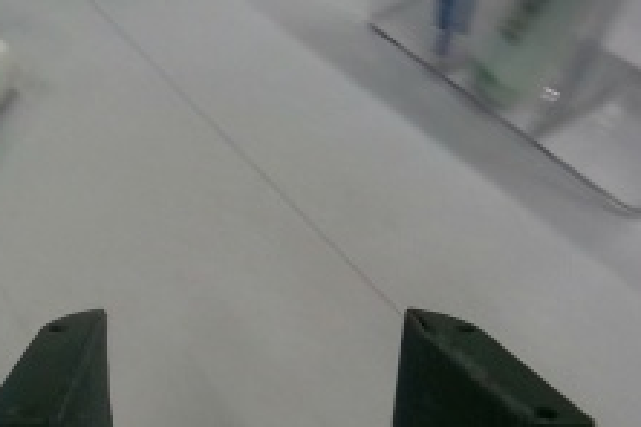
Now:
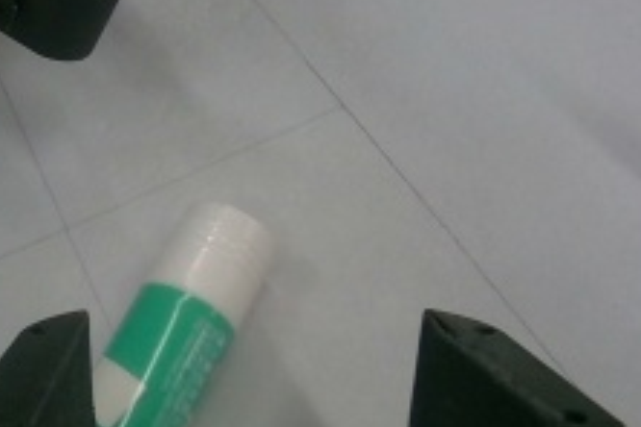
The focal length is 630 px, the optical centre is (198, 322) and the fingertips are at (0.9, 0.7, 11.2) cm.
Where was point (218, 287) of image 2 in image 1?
out of view
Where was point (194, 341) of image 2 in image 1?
out of view
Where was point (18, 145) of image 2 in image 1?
out of view
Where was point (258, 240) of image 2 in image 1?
[5, 54]
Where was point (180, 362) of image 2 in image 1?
out of view
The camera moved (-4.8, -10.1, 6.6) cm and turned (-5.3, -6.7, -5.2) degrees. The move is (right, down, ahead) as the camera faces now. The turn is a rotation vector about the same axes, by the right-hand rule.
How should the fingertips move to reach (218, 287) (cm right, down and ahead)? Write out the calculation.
In image 1: out of view, so can't triangulate
Depth ~ 14.3 cm
Right of the camera = (x - centre x) * depth / focal length = (218 - 198) * 14.3 / 630 = 0.5 cm
Down from the camera = (y - centre y) * depth / focal length = (287 - 322) * 14.3 / 630 = -0.8 cm
Offset = (right, down, depth) - fingertips = (0.5, -0.8, 14.3) - (0.9, 0.7, 11.2) = (-0.4, -1.5, 3.1) cm
Between the fingers? no
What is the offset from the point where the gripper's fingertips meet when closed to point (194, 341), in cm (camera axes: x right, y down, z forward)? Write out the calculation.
In image 1: out of view, so can't triangulate
Depth ~ 13.7 cm
Right of the camera = (x - centre x) * depth / focal length = (194 - 198) * 13.7 / 630 = -0.1 cm
Down from the camera = (y - centre y) * depth / focal length = (341 - 322) * 13.7 / 630 = 0.4 cm
Offset = (right, down, depth) - fingertips = (-0.1, 0.4, 13.7) - (0.9, 0.7, 11.2) = (-1.0, -0.3, 2.5) cm
Between the fingers? no
